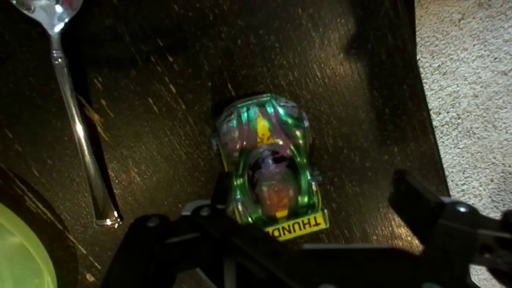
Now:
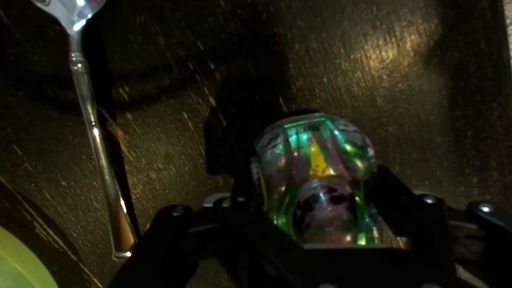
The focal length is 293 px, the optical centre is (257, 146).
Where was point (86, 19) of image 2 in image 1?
[64, 22]
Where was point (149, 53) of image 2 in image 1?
[118, 49]
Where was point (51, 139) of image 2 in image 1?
[37, 123]
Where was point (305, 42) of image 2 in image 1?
[246, 38]
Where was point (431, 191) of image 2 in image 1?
[361, 160]
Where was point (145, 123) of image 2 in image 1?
[117, 108]
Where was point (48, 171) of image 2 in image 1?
[35, 151]
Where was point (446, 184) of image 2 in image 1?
[373, 154]
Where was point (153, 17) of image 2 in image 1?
[120, 20]
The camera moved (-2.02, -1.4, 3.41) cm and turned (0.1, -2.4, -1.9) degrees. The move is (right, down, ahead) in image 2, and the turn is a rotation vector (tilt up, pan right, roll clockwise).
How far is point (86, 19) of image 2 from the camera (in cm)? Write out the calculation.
Match in image 1: (64, 22)
Lens distortion: small
Without the rotation = (64, 22) rotated by (-0.1, 2.4, 1.9) degrees = (85, 20)
Shift in x = 85 - 86 = -1 px, too small to triangulate
Depth by eye ≈ 12.3 cm
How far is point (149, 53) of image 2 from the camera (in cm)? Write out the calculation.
Match in image 1: (118, 49)
Lens distortion: small
Without the rotation = (118, 49) rotated by (-0.1, 2.4, 1.9) degrees = (136, 47)
Shift in x = 136 - 149 = -13 px
Pixels from centre = 136 - 257 = -121 px
Depth = (focal length · move right - pixels from centre · move ahead) / shift = (293 · (-2.02) - (-121) · 3.41) / (-13) = (-591.86 - (-412.61)) / (-13) = -179.25 / (-13) = 13.8 cm
